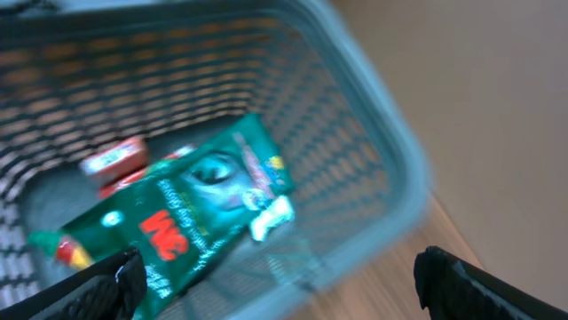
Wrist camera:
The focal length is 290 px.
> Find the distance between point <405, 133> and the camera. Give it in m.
0.281
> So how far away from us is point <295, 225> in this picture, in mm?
467
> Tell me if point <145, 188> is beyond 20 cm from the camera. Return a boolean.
true
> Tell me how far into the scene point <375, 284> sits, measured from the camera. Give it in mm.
525
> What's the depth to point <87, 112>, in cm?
32.6
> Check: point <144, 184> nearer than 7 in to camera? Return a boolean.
false
